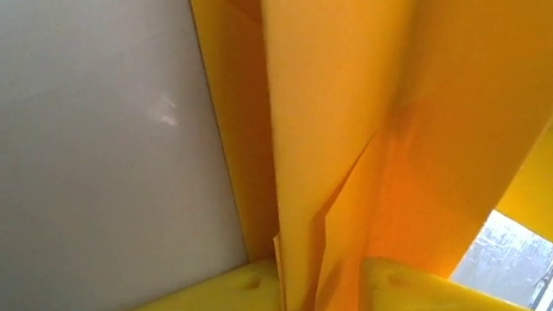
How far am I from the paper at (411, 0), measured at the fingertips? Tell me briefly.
From the end effector fingertips to the paper at (411, 0) it is 57mm.
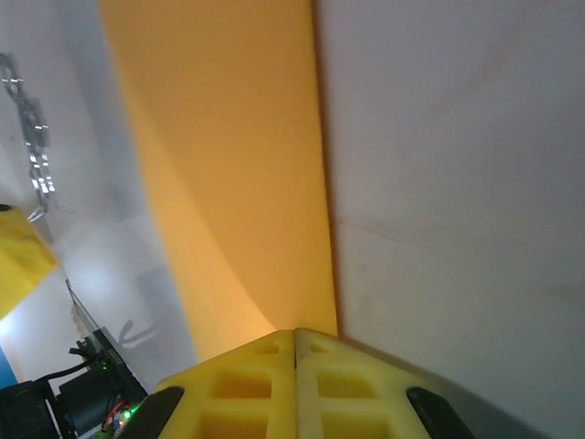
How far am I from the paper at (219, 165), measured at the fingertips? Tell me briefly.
From the end effector fingertips to the paper at (219, 165) it is 52mm.
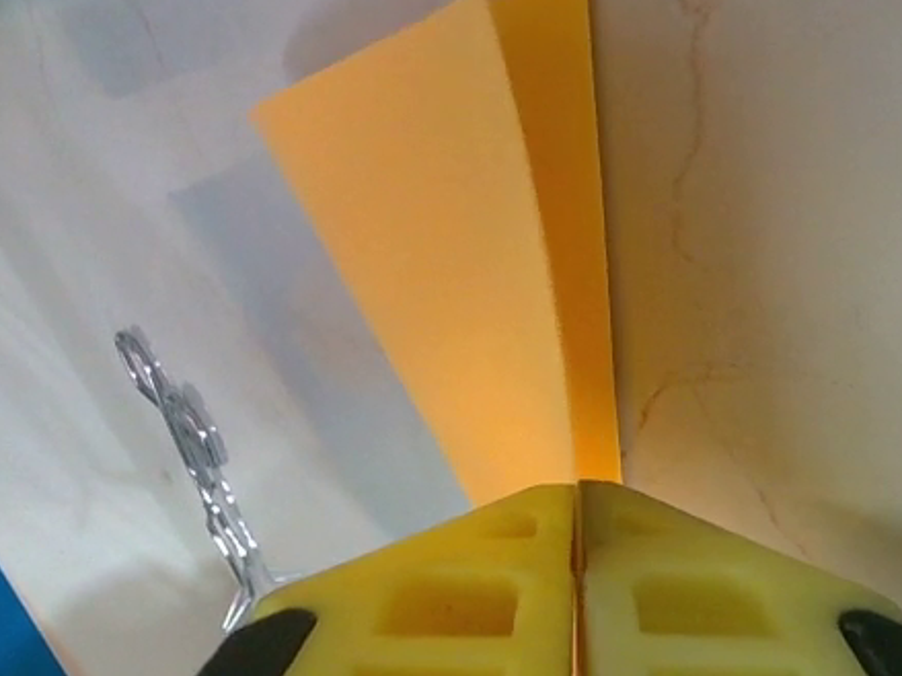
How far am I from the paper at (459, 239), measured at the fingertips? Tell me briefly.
From the end effector fingertips to the paper at (459, 239) it is 48mm.
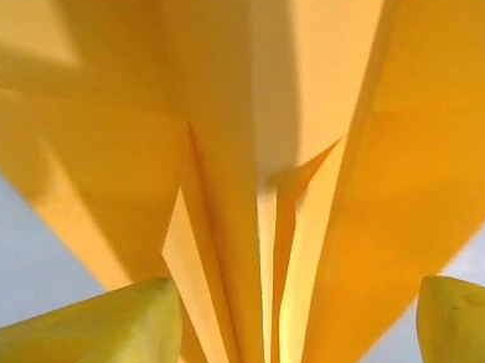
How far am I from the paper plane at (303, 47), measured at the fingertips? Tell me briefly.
From the end effector fingertips to the paper plane at (303, 47) it is 51mm.
